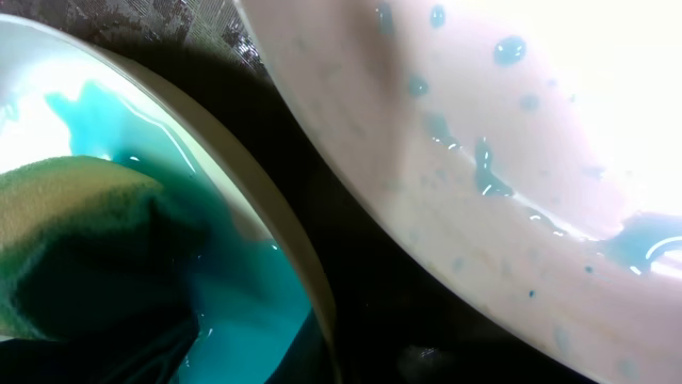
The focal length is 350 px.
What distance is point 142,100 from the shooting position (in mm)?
94

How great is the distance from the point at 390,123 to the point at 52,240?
8.7 cm

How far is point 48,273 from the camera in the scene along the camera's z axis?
0.084m

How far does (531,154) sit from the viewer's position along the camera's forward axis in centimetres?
6.0

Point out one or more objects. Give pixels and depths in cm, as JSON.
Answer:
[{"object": "droplet-speckled plate", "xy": [480, 128], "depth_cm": 6.1}, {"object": "sponge", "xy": [75, 214], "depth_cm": 8.8}]

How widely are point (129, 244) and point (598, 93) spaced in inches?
4.33

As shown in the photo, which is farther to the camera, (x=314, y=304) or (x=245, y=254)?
(x=245, y=254)

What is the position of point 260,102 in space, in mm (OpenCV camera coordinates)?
(-19, -22, 85)

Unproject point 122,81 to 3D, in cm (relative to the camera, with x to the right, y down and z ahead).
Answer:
(-5.9, -3.0, 9.4)

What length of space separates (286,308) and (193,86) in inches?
2.64

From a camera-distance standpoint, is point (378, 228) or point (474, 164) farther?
point (378, 228)

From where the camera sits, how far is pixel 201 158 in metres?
0.094

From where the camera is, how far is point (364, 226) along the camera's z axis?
0.085 metres

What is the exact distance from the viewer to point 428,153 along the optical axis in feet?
0.205

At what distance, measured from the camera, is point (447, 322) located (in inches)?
3.32

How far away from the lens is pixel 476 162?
0.063 meters

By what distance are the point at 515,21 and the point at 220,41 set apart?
0.065 meters

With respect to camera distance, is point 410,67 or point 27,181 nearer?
point 410,67
